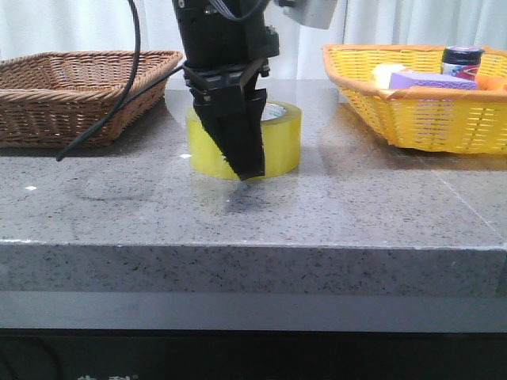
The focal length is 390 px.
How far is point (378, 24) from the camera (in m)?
0.809
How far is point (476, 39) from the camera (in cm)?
80.0
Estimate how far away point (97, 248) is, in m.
0.253
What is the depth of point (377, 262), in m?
0.252
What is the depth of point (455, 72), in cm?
52.8
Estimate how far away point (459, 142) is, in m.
0.357
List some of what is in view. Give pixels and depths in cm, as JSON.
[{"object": "yellow woven plastic basket", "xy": [450, 121], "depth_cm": 34.1}, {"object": "round bread roll", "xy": [380, 74], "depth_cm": 58.5}, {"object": "purple sponge block", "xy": [451, 81], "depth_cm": 53.3}]
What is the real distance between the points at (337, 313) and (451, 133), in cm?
19.1
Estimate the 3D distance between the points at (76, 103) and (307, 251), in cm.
25.5
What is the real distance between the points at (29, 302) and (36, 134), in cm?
18.5
